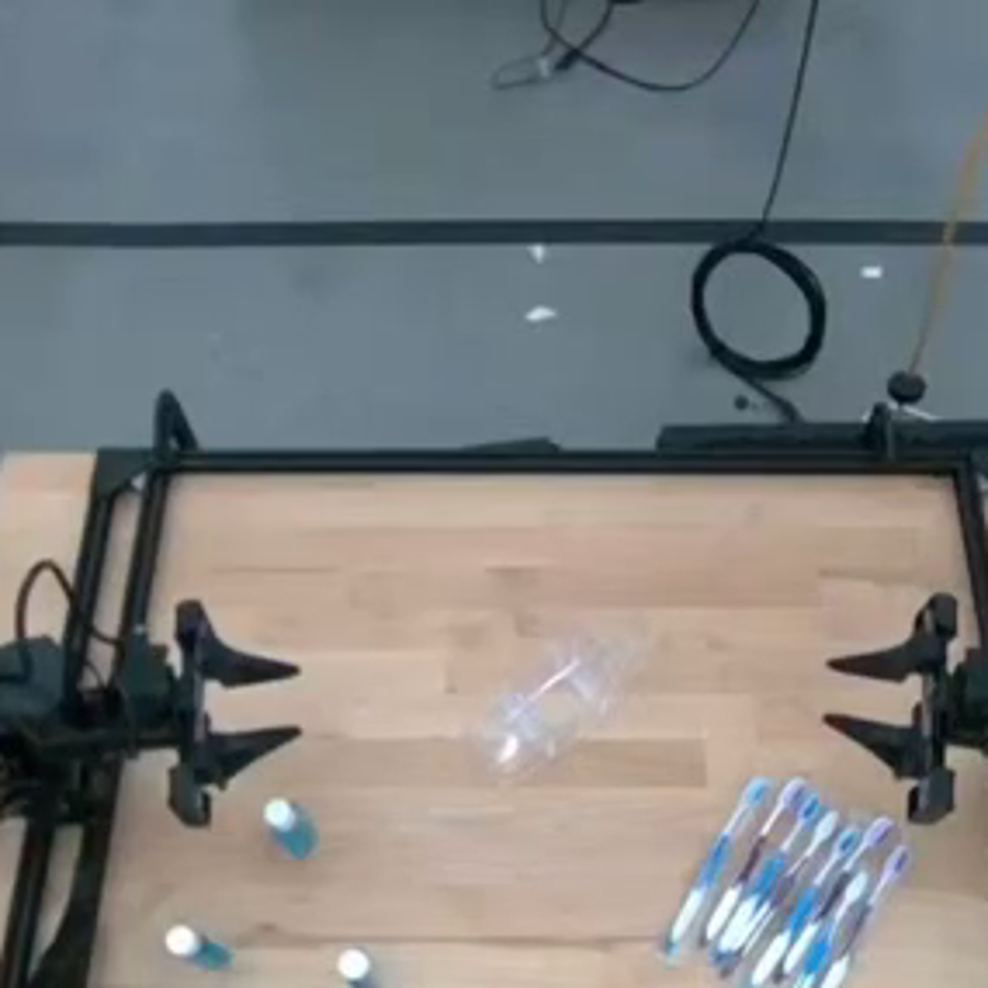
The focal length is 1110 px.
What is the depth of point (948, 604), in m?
0.885
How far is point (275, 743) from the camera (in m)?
0.875
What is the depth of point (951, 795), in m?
0.821
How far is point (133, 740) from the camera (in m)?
0.861
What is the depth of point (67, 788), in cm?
93.0
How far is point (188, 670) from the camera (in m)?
0.897
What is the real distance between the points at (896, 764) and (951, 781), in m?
0.056
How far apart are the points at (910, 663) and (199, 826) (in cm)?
57.4
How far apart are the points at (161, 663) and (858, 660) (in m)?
0.539
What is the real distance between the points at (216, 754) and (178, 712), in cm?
6.1
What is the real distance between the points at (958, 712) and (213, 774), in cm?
57.5
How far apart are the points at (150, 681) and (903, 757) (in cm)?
57.5
